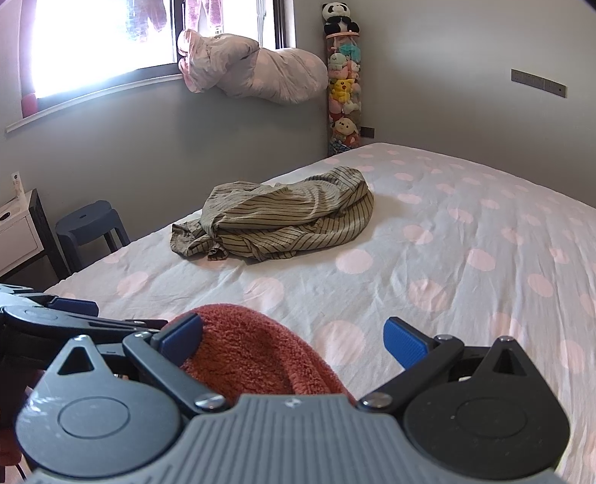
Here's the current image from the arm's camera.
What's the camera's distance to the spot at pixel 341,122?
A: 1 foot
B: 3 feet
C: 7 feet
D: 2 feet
C
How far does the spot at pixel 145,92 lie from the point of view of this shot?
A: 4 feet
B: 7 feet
A
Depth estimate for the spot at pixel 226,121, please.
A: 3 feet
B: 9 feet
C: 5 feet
C
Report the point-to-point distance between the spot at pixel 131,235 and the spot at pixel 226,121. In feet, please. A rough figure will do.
3 feet
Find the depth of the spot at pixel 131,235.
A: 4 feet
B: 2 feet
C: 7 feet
A
